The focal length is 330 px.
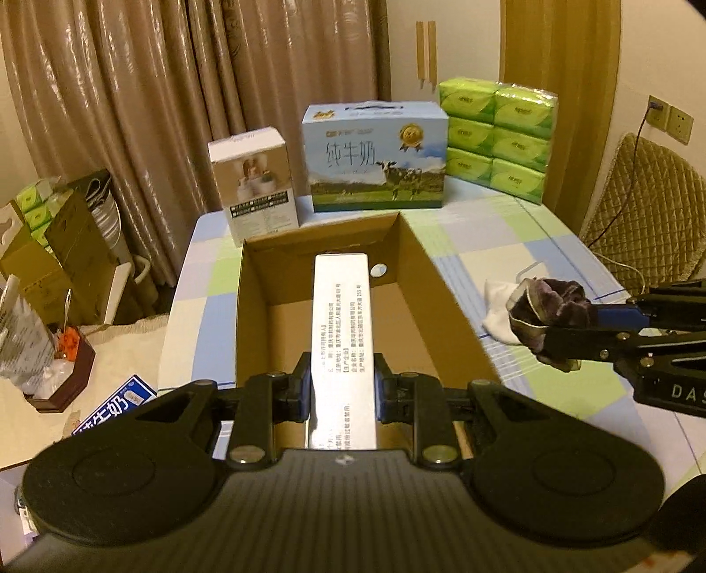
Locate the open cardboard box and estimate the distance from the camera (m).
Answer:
[435, 282], 0.352 m

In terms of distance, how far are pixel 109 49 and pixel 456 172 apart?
1.465 meters

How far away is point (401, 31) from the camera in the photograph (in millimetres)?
991

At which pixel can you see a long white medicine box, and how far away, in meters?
[341, 335], 0.140 meters

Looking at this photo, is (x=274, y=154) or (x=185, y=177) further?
(x=185, y=177)

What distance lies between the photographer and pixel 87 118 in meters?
1.004

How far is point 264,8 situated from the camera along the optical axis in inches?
38.44

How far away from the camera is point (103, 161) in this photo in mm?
1162

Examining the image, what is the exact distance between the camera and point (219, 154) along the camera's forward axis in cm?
50.6

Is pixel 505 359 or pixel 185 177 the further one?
pixel 185 177

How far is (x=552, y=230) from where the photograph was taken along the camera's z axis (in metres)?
0.591

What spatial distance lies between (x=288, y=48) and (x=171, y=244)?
3.637 feet

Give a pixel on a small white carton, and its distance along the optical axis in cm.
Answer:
(254, 185), 54.6 cm

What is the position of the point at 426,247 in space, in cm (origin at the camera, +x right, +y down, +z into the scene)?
(14.8, -6.0, 57.7)

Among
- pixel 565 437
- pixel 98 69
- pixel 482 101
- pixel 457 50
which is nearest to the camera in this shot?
pixel 565 437

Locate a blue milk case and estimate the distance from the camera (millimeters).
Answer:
(375, 159), 596 millimeters

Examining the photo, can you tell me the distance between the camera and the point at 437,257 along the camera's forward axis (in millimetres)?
556

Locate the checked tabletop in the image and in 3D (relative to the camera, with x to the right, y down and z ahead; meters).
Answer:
[508, 229], at (0.328, -0.101, 0.598)

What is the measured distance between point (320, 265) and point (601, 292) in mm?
553

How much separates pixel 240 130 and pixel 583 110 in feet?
4.344

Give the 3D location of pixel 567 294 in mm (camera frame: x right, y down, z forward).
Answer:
(129, 8, 158)

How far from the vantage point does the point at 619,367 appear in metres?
0.112

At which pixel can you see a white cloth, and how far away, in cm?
(497, 309), 42.2 cm
